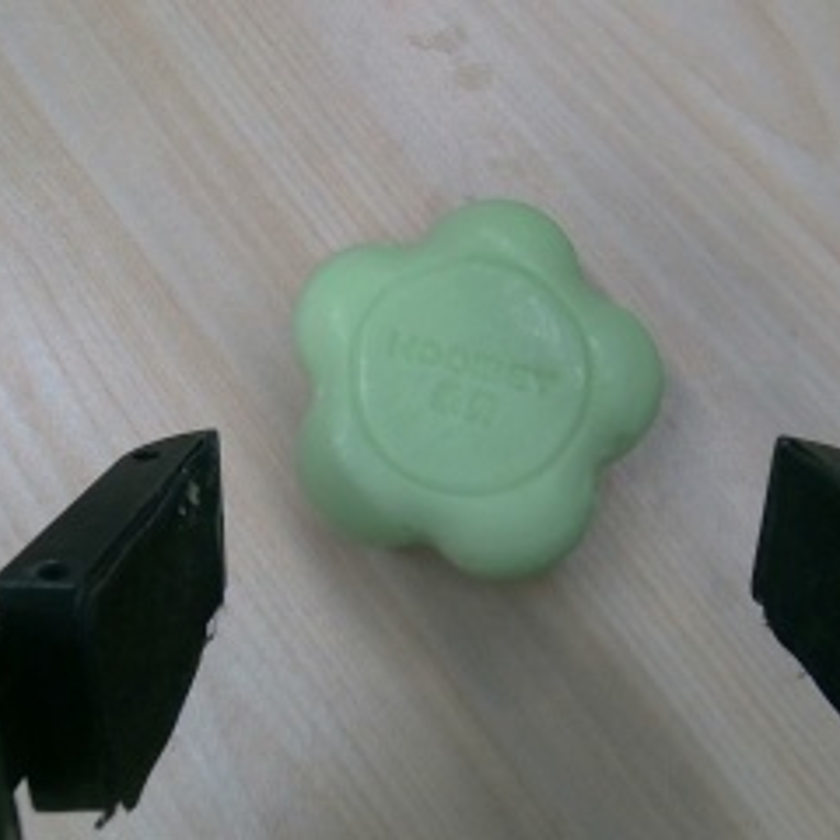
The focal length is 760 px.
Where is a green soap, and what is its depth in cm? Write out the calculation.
Location: (484, 372)
Endpoints: (364, 540), (555, 230)
Size in the image = √((555 - 364)² + (540 - 230)²) = 364 px
Physical size ≈ 6.1 cm
Depth = focal length × physical size / size in the image = 760 × 6.1 / 364 = 12.7 cm
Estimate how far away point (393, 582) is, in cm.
15.4
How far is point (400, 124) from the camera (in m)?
0.16
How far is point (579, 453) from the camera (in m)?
0.12
